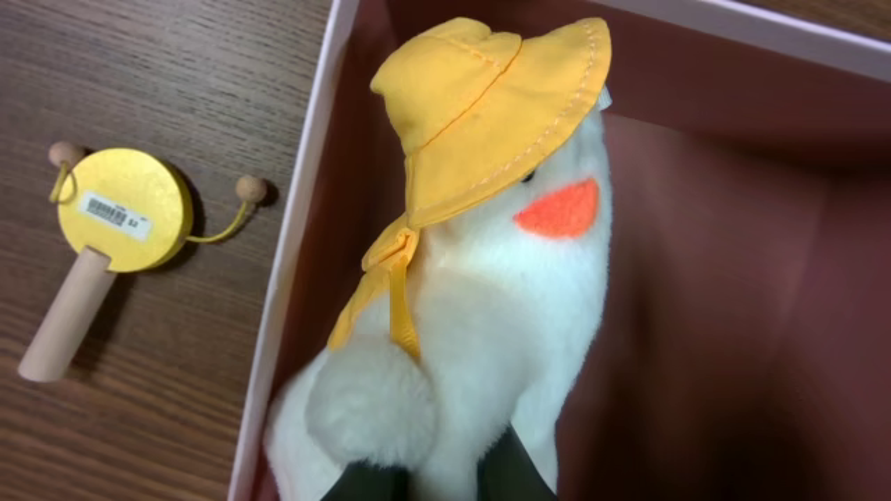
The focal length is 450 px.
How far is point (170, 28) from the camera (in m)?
0.185
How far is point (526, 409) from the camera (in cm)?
7.8
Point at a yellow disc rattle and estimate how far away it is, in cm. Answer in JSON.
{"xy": [121, 199], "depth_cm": 18.0}
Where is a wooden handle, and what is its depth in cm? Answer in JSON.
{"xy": [60, 334], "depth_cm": 17.9}
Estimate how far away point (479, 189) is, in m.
0.080
